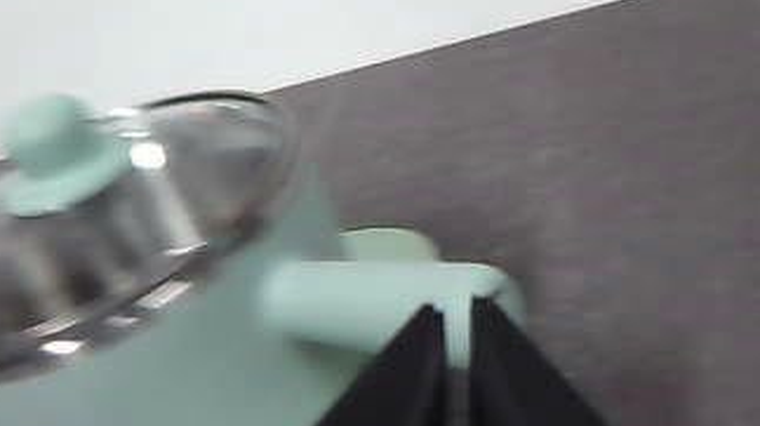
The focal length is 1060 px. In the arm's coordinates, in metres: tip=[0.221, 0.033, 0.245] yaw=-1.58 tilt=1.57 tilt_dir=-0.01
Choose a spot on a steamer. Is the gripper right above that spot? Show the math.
Steamer: pixel (140, 396)
Going straight down, the gripper lands: below the image
Offset right in the image ≈ -0.142 m
Offset up in the image ≈ 0.170 m
Image right, in the arm's axes = (cos(yaw), sin(yaw)) = (cos(-1.58), sin(-1.58)) = (-0.009, -1.000)
Image up, in the arm's axes = (-sin(yaw), cos(yaw)) = (1.000, -0.009)
Move = offset right × image right + offset up × image up = -0.142 × (-0.009, -1.000) + 0.170 × (1.000, -0.009) = (0.171, 0.140) m
Goal = tip + move = (0.221, 0.033) + (0.171, 0.140) = (0.392, 0.173) m
Length of the move = √(0.171² + 0.140²) = 0.221 m
Lined up (within 0.02 m)? 0.221 ≥ 0.02, so no
